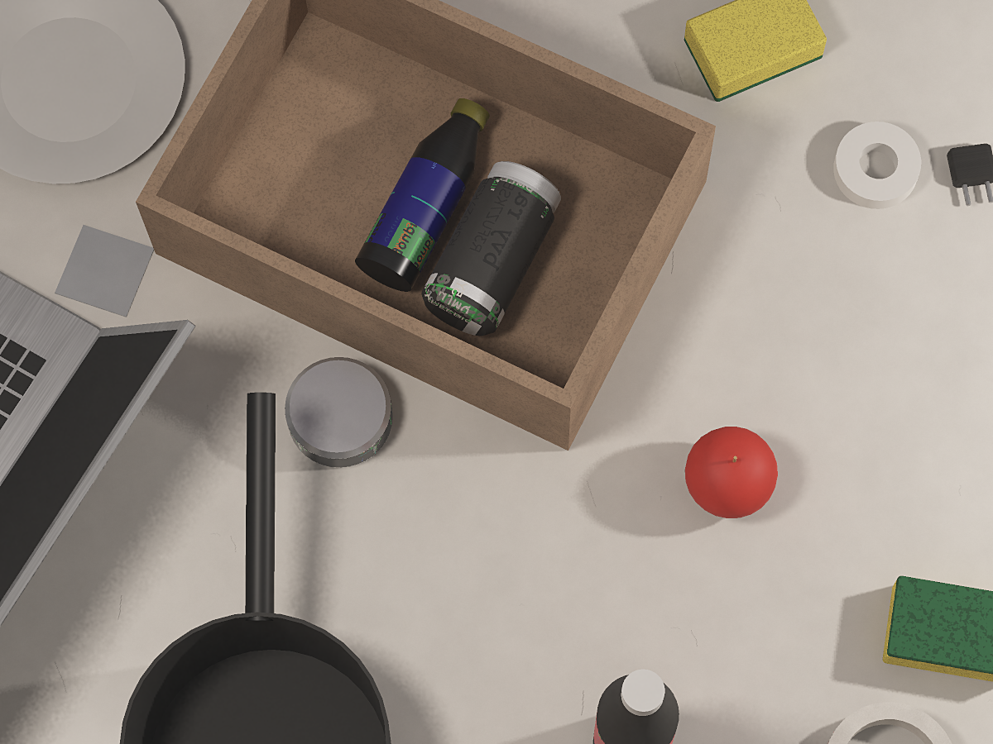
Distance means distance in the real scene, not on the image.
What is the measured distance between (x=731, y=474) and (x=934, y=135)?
1.203 feet

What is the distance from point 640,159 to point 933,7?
0.289 m

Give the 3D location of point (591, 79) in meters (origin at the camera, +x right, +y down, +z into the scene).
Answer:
(0.075, -0.232, 2.141)

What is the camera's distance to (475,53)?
2195 mm

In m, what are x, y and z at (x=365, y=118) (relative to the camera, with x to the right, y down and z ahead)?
(-0.110, -0.213, 2.259)

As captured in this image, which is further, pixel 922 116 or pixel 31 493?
pixel 922 116

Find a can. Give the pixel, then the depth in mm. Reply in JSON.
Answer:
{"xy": [338, 412], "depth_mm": 2149}

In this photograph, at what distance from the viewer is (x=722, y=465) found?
6.891 ft

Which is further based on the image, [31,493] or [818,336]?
[818,336]

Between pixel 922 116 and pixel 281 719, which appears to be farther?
pixel 922 116

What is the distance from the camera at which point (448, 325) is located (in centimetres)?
220.4

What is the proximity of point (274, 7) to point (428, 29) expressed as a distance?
0.414ft

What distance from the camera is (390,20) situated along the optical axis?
7.276ft

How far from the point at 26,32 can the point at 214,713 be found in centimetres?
60.9

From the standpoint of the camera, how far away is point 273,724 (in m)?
2.106

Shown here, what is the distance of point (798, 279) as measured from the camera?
221.6cm

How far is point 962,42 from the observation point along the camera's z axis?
2277 mm

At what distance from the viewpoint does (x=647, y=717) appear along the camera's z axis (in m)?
1.905
